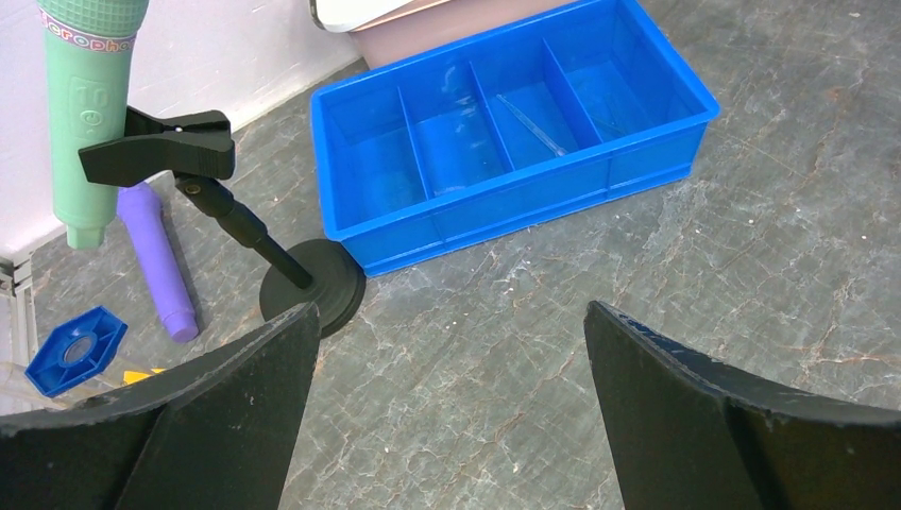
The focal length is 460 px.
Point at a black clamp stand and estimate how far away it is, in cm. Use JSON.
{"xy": [183, 143], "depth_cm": 27.5}
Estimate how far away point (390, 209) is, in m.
0.495
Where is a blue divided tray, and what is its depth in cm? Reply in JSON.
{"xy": [530, 122], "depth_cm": 50.7}
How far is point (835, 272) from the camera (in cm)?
37.7
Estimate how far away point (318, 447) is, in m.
0.392
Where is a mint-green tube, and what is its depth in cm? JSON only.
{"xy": [91, 27], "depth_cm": 20.9}
